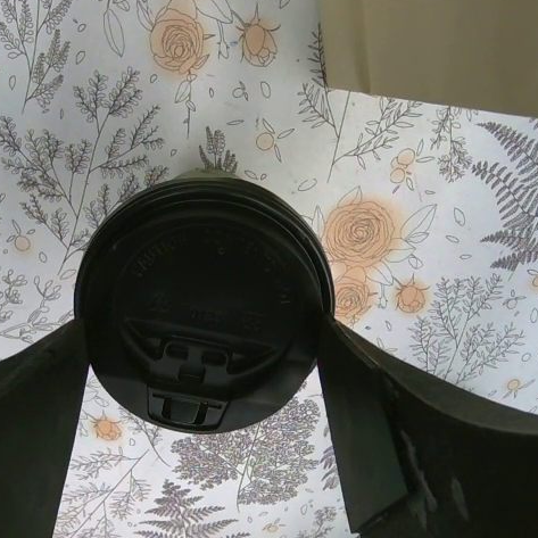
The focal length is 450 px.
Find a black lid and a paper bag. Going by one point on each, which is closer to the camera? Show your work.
Black lid: at (204, 284), depth ≈ 13.7 cm
Paper bag: at (493, 51), depth ≈ 9.3 cm
Comparison: 9.3 < 13.7
Closer to the camera: paper bag
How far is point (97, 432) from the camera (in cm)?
31.5
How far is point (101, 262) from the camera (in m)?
0.137
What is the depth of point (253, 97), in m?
0.227
